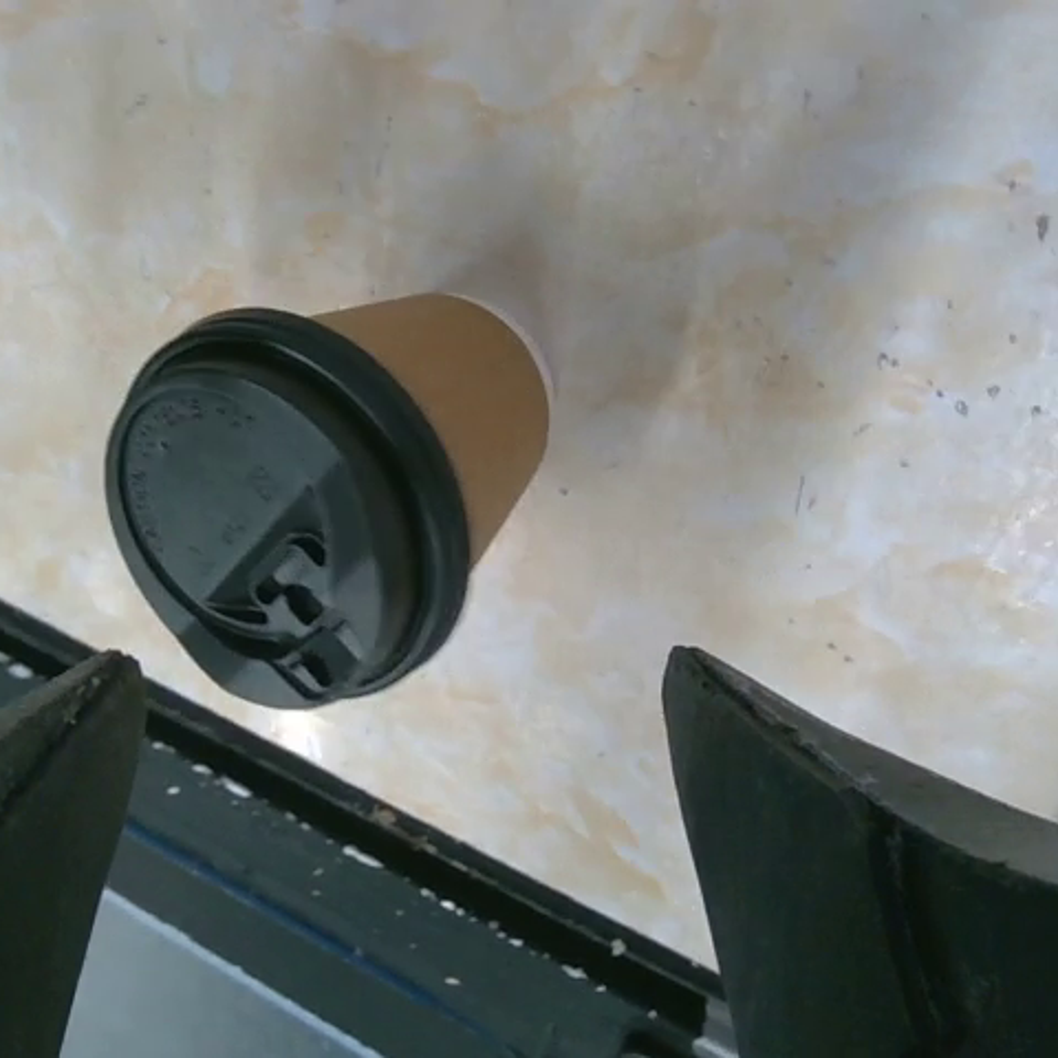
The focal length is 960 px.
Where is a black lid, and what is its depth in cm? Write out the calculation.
Position in the image: (287, 516)
Opposite edges: (165, 349), (406, 670)
Size in the image = √((406 − 165)² + (670 − 349)²) = 401 px
Physical size ≈ 8.2 cm
Depth = focal length × physical size ÷ size in the image = 960 × 8.2 ÷ 401 = 19.6 cm
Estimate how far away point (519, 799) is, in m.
0.343
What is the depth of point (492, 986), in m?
0.389
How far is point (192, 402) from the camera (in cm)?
19.2
